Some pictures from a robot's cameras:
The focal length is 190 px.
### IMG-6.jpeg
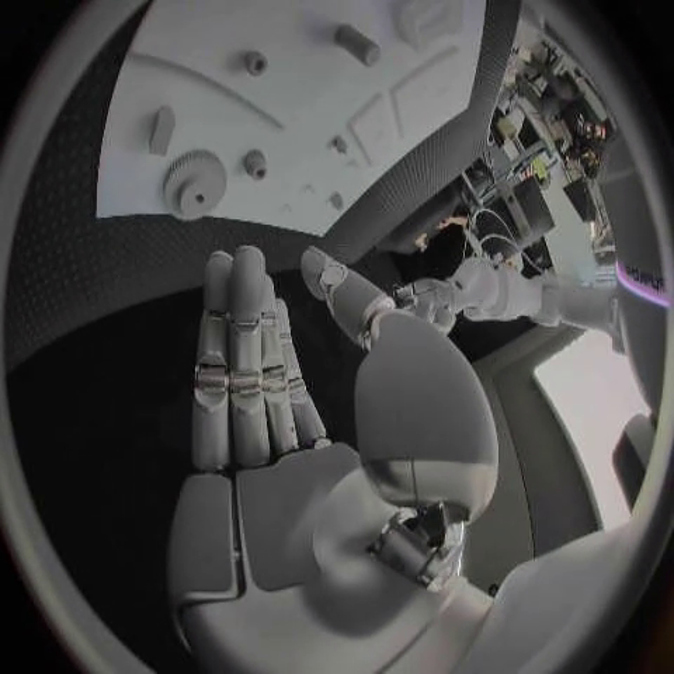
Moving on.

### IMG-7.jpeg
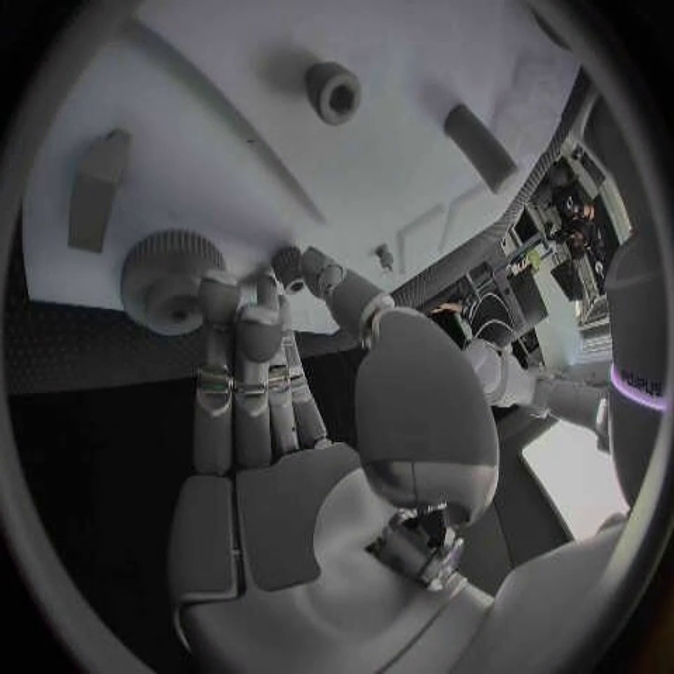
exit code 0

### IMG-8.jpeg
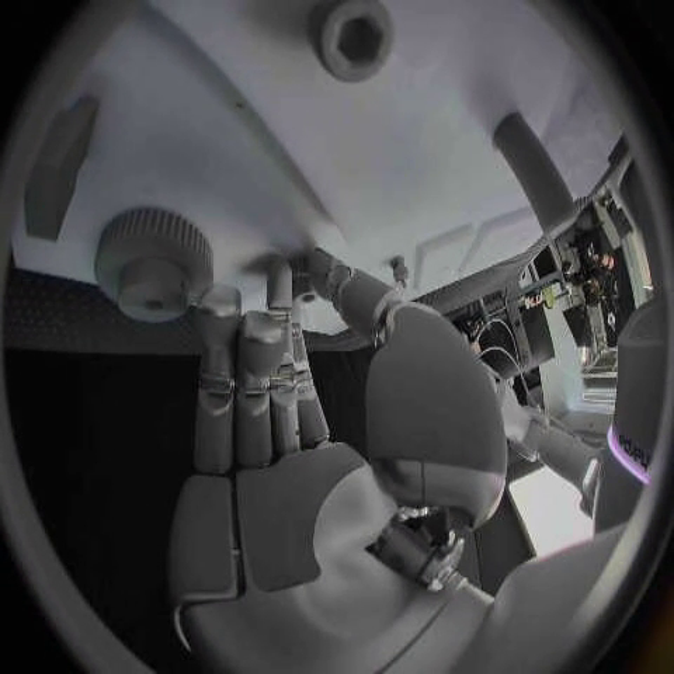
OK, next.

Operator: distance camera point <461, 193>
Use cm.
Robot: 8.6 cm
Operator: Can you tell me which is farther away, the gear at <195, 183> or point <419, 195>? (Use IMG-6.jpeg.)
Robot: point <419, 195>
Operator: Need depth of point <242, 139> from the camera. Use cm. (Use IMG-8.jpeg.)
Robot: 4.6 cm
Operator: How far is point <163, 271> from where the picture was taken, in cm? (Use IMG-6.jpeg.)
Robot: 18.5 cm
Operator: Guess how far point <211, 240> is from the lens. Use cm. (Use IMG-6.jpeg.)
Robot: 21.2 cm
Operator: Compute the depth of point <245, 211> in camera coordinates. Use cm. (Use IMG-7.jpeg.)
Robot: 8.2 cm
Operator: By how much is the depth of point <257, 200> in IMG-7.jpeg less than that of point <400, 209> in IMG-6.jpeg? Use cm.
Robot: 48.6 cm
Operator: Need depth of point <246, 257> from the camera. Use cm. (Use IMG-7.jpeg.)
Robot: 10.8 cm
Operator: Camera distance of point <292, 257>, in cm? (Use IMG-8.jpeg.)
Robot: 11.7 cm
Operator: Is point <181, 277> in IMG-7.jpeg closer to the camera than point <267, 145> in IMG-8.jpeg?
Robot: no
